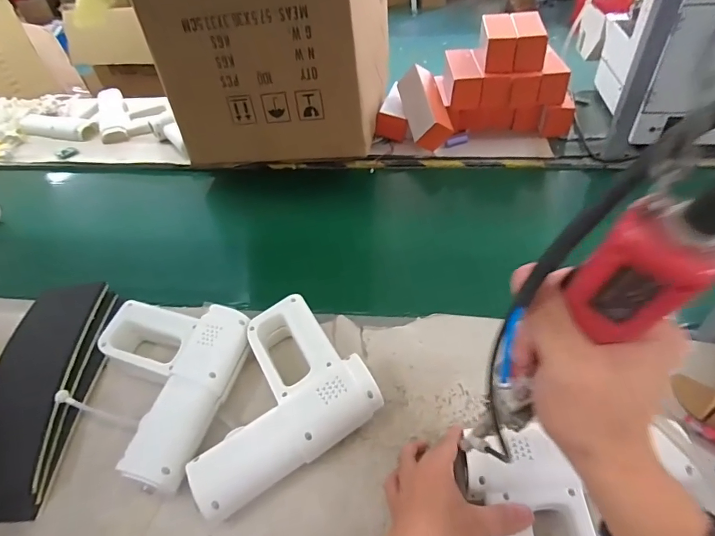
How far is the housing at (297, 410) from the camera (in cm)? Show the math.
Opposite edges: (189, 488), (363, 361)
Real size ≈ 24.8 cm
Apparent size = √((363 − 189)² + (488 − 361)²) = 215 px
Focal length ≈ 430 px
Distance = focal length × real size ÷ apparent size = 430 × 24.8 ÷ 215 = 49.6 cm
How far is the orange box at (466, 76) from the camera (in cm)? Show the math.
Opposite edges: (463, 49), (463, 110)
Real size ≈ 13.4 cm
Apparent size = 110 − 49 = 61 px
Distance = focal length × real size ÷ apparent size = 430 × 13.4 ÷ 61 = 94.5 cm
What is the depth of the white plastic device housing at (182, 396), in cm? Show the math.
Opposite edges: (170, 310), (170, 492)
Real size ≈ 22.2 cm
Apparent size = 492 − 310 = 182 px
Distance = focal length × real size ÷ apparent size = 430 × 22.2 ÷ 182 = 52.5 cm
